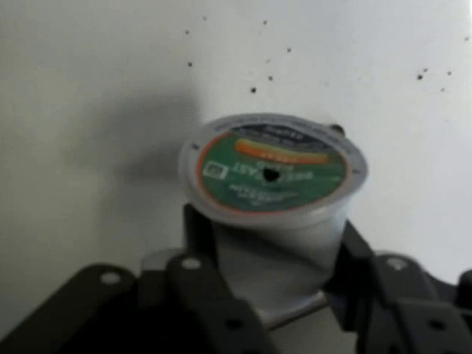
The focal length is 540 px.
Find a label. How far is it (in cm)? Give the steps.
Pixel: (270, 168)
Edges: (197, 168), (346, 168)
Apparent size = 346 − 197 = 149 px
Real size ≈ 4.0 cm
Distance = focal length × real size / apparent size = 540 × 4.0 / 149 = 14.5 cm
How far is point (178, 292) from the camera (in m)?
0.116
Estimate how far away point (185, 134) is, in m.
0.201
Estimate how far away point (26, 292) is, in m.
0.224
